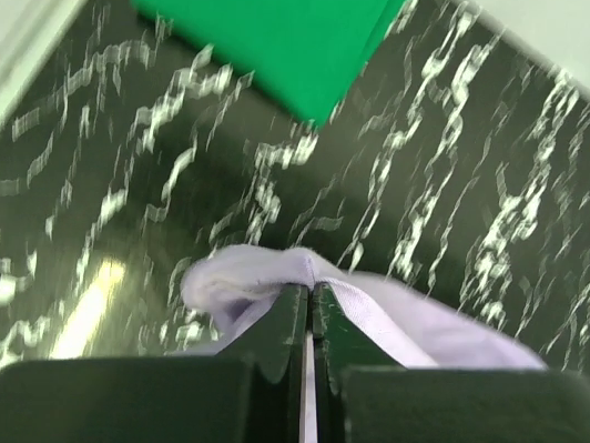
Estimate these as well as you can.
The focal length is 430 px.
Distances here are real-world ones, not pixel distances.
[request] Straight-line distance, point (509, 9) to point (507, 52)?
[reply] 0.051 meters.
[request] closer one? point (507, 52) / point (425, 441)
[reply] Point (425, 441).
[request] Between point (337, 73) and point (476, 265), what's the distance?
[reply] 0.263 meters.
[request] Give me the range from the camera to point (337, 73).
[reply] 0.446 meters.
